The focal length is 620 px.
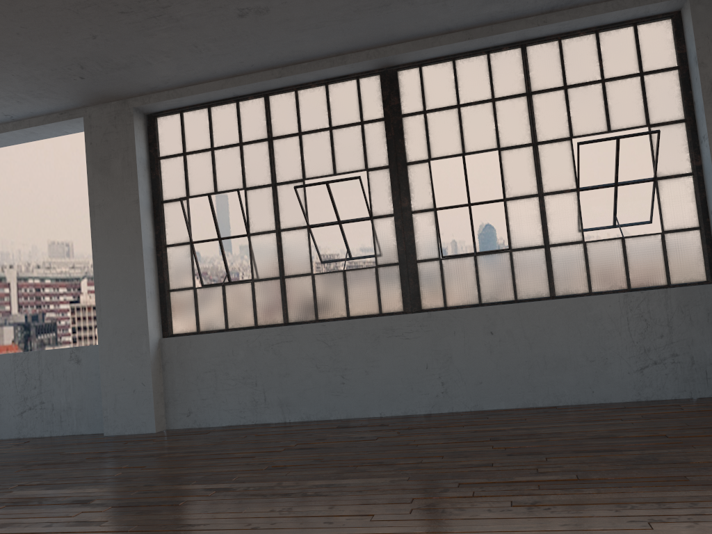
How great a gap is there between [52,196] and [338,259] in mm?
6351

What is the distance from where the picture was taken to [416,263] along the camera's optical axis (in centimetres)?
554

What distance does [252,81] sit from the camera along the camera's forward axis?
18.9 ft

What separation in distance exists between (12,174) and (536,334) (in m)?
8.49

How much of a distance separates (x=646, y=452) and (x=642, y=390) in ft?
6.14

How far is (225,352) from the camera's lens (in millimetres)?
5894

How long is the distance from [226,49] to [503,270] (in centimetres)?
304

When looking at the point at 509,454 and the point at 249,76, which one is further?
the point at 249,76

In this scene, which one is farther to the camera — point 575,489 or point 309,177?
point 309,177

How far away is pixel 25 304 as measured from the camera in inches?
377

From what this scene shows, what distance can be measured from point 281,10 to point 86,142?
2.67 m

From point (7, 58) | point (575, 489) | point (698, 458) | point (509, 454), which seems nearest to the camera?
point (575, 489)

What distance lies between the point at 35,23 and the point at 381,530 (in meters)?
4.35

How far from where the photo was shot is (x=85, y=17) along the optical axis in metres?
4.53

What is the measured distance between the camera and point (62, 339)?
9922 mm

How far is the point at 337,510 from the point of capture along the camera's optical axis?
2767 millimetres

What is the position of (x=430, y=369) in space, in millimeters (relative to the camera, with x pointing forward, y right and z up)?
(5421, 657, -751)

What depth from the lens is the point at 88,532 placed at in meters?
2.80

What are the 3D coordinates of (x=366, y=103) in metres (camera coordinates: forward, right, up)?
(5.75, 0.10, 1.68)

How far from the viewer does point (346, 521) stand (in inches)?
103

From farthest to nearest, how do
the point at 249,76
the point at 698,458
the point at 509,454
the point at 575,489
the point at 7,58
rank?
1. the point at 249,76
2. the point at 7,58
3. the point at 509,454
4. the point at 698,458
5. the point at 575,489

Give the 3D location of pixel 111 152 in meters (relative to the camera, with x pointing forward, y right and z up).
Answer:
(6.09, -2.41, 1.30)

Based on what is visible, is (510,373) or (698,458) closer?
(698,458)
